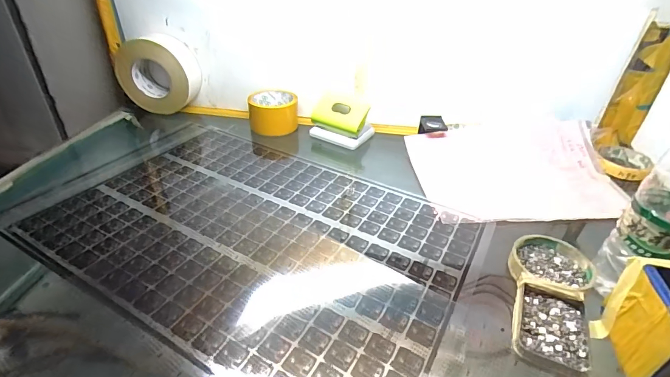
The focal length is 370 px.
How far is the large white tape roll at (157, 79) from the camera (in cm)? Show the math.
Opposite edges: (115, 73), (201, 73)
True size: about 16.6 cm
Size in pixels = 201 - 115 = 86 px
Depth = focal length * true size / size in pixels = 370 * 16.6 / 86 = 71.4 cm
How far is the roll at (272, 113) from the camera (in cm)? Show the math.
Opposite edges: (248, 113), (297, 113)
True size: about 9.3 cm
Size in pixels = 297 - 248 = 49 px
Depth = focal length * true size / size in pixels = 370 * 9.3 / 49 = 70.2 cm
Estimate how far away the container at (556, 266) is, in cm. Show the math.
Opposite edges: (508, 255), (594, 269)
True size: about 9.7 cm
Size in pixels = sqrt((594 - 508)^2 + (269 - 255)^2) = 87 px
Depth = focal length * true size / size in pixels = 370 * 9.7 / 87 = 41.3 cm
